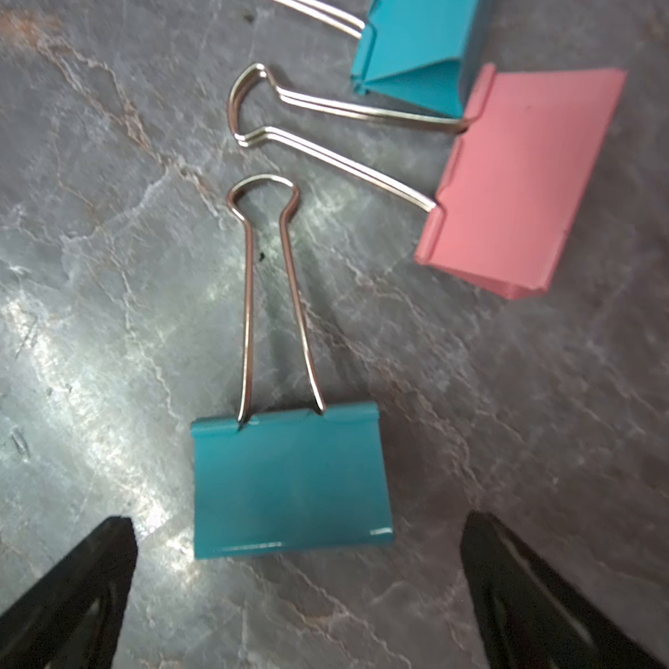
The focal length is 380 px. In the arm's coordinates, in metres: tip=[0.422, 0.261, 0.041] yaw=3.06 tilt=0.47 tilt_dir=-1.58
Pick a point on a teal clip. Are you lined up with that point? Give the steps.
Teal clip: pixel (290, 459)
Going straight down, the gripper lands at: (295, 535)
Error right in the image: about -0.001 m
Error up in the image: about 0.017 m
Image right, in the arm's axes = (cos(yaw), sin(yaw)) = (cos(3.06), sin(3.06)) = (-0.997, 0.082)
Image up, in the arm's axes = (-sin(yaw), cos(yaw)) = (-0.082, -0.997)
Move = error right * image right + error up * image up = -0.001 * (-0.997, 0.082) + 0.017 * (-0.082, -0.997) = (0.000, -0.017) m
Goal = tip + move = (0.422, 0.261) + (0.000, -0.017) = (0.422, 0.244) m
Distance to move = sqrt(0.000^2 + (-0.017)^2) = 0.017 m
Lined up (within 0.02 m)? 0.017 < 0.02, so yes
